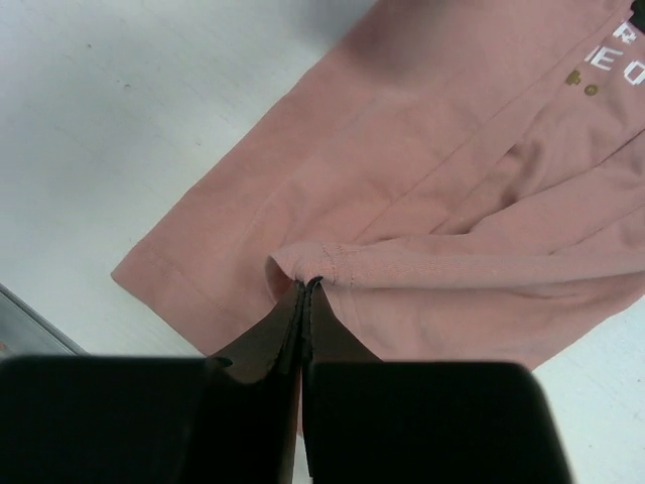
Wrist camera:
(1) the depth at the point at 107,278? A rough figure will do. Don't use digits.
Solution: twenty-two centimetres
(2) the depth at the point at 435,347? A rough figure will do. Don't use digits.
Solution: twenty-two centimetres
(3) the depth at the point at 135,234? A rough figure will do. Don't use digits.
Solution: twenty-three centimetres
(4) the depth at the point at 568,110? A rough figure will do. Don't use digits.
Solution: twenty-four centimetres
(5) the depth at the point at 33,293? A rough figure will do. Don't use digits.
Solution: twenty-two centimetres
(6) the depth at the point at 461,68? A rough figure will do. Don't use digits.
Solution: twenty-four centimetres
